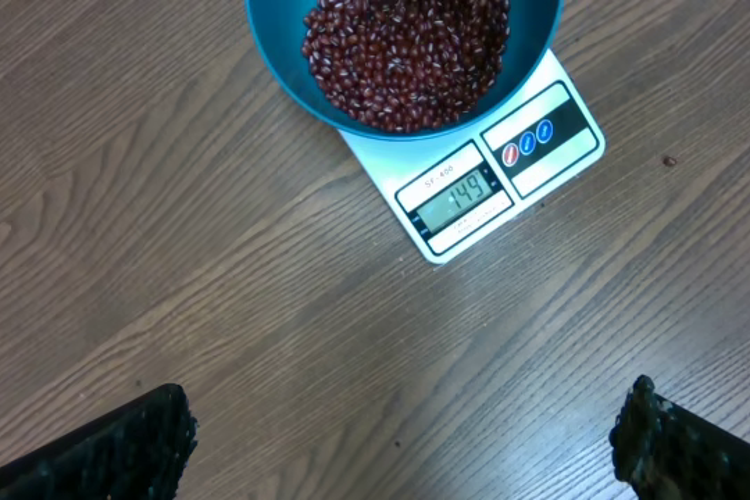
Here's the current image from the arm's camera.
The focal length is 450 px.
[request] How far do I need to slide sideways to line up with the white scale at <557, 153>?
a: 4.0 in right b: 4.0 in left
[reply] a
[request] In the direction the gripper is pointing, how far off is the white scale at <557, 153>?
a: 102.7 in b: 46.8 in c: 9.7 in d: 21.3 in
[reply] c
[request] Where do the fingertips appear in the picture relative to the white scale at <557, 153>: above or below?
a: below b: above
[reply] a
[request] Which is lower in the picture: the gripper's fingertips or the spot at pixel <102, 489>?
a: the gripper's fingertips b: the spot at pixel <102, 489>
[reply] b
